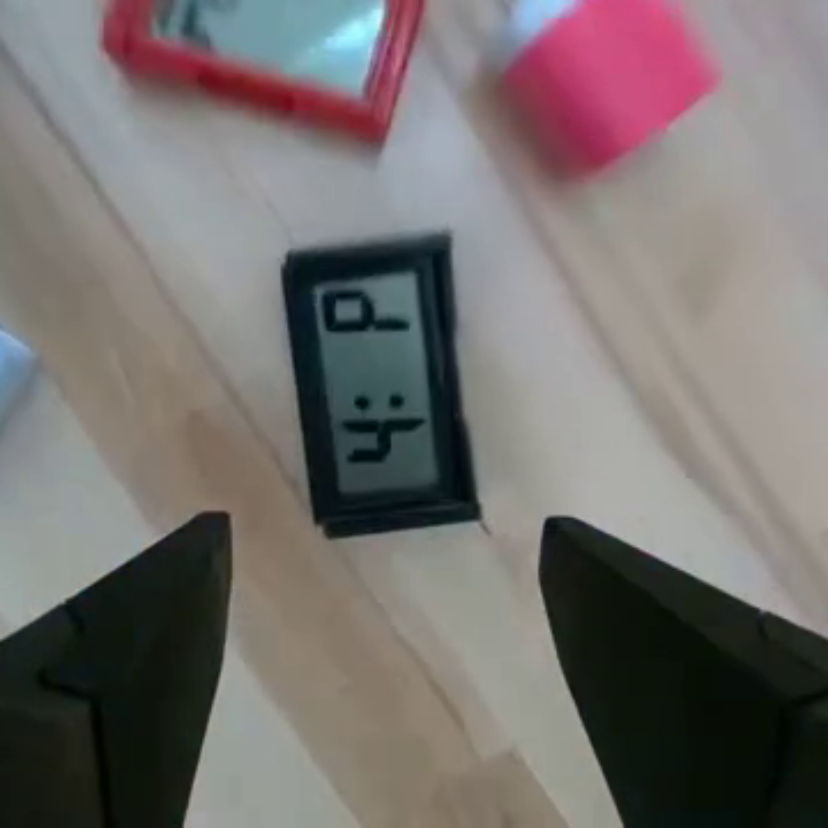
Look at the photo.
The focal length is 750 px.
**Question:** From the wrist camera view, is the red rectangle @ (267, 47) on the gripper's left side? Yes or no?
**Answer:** Yes.

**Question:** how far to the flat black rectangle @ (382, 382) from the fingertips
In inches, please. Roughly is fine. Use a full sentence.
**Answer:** The gap between the jaw tips and the flat black rectangle @ (382, 382) is about 2 in.

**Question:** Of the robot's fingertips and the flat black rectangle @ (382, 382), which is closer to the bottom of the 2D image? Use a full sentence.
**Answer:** The robot's fingertips are closer to the bottom edge than the flat black rectangle @ (382, 382).

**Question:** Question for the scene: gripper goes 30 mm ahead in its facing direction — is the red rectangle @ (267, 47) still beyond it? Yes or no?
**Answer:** Yes.

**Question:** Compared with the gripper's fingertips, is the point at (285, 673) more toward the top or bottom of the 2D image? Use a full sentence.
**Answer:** The point at (285, 673) is nearer the bottom of the 2D image than the gripper's fingertips.

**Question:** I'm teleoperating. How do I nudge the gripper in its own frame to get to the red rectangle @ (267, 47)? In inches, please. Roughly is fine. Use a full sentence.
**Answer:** The fingertips will meet the red rectangle @ (267, 47) after a gripper-frame move of 1 in left, 3 in up and 3 in forward.

